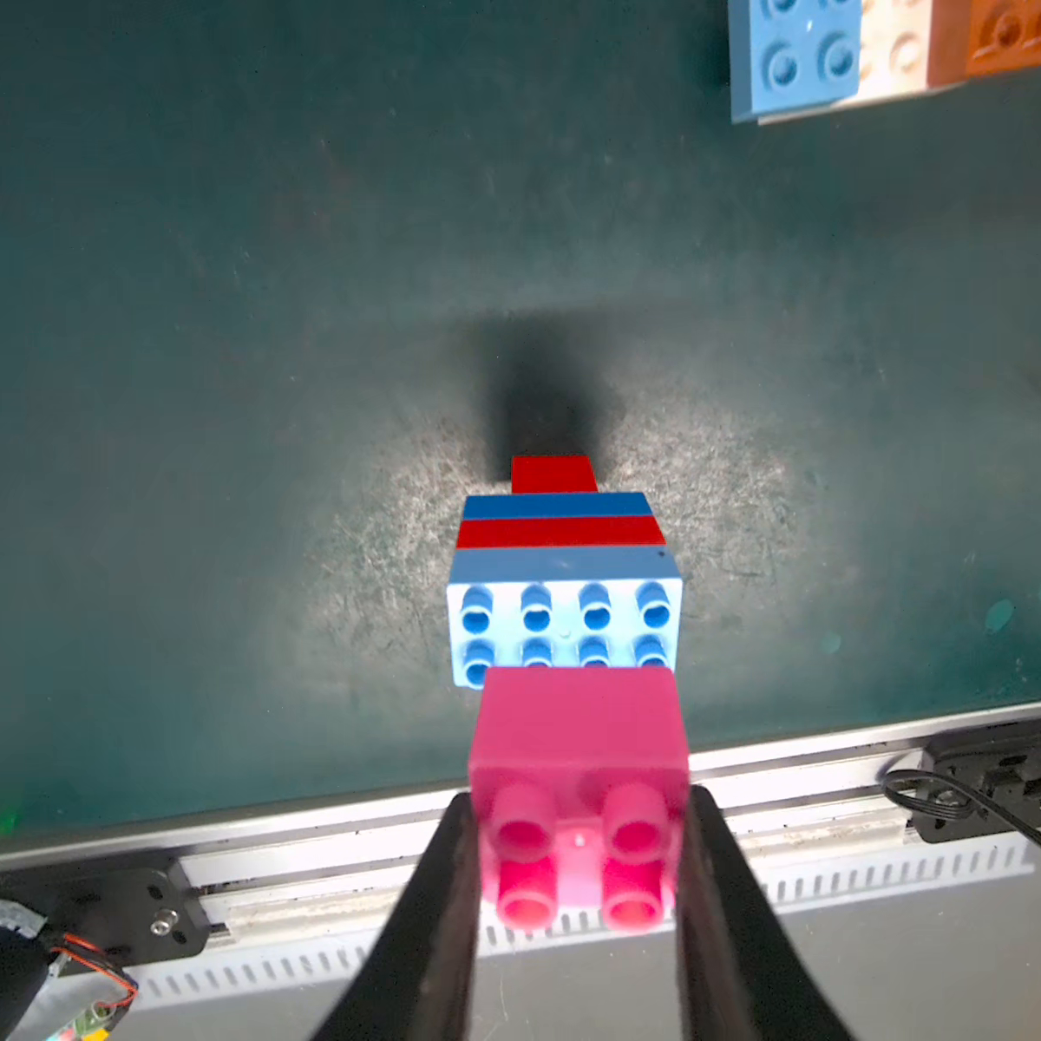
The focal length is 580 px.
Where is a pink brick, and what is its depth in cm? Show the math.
Location: (577, 749)
Endpoints: (473, 799), (687, 799)
Size in the image = 687 - 473 = 214 px
Physical size ≈ 3.2 cm
Depth = focal length · physical size / size in the image = 580 · 3.2 / 214 = 8.7 cm
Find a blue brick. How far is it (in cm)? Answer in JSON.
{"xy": [791, 37], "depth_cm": 16.4}
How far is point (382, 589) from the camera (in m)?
0.256
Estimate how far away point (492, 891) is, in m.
0.091
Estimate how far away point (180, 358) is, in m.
0.216
